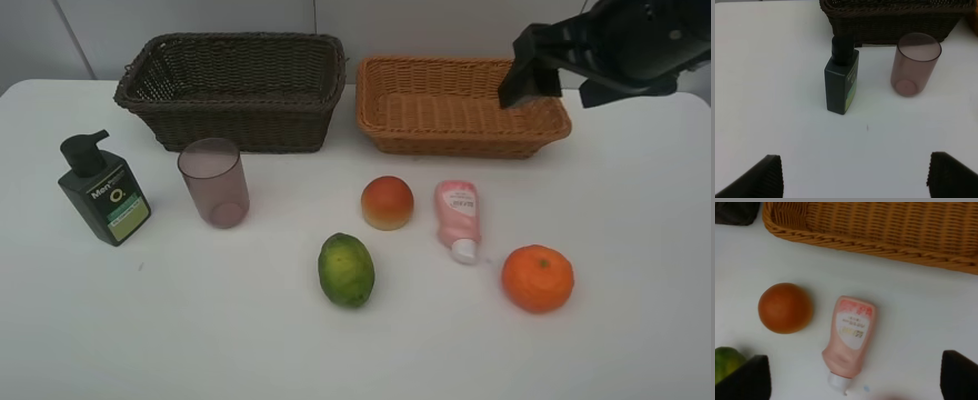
Which direction, left or right, aligns the end effector with the bottle seen at (x=841, y=80)? Reply in plain English.
Answer:
I'd say left.
How much more forward travel do the fingers need to be level with the bottle seen at (x=841, y=80)? Use centimeters. Reply in plain English.
Answer:
Around 22.8cm forward.
